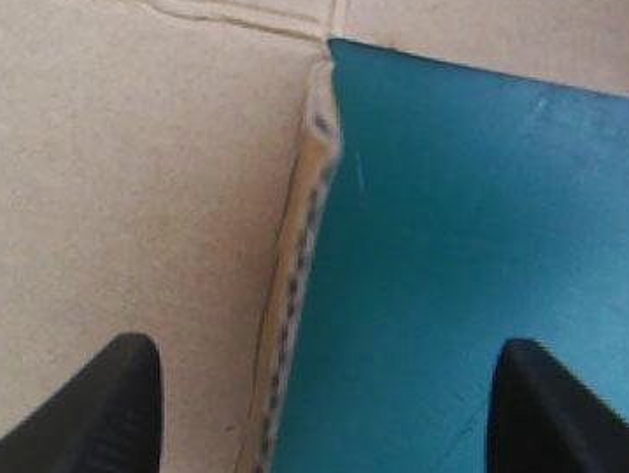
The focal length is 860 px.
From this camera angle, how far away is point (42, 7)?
16.0 cm

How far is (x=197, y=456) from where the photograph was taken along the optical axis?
18.0 centimetres

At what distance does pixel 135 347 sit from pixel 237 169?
5.8 cm

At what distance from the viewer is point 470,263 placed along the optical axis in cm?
16.4

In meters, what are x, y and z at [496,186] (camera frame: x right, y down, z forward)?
(0.034, -0.009, 0.159)

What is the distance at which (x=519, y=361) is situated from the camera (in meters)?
0.111

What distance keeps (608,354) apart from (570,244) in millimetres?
23

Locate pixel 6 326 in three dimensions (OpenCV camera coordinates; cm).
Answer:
(-6.2, 1.8, 17.8)

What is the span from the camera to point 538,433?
0.100 meters

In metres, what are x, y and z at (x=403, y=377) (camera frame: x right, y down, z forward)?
(0.017, 0.027, 0.171)

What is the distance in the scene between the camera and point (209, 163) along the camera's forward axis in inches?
6.47

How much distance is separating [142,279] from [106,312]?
0.42 inches

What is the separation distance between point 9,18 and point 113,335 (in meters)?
0.065

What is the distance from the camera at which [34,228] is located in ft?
0.564

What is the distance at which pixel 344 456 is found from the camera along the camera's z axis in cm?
17.7

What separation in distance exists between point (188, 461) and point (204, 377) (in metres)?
0.019

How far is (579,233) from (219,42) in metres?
0.075

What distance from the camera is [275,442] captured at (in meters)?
0.179
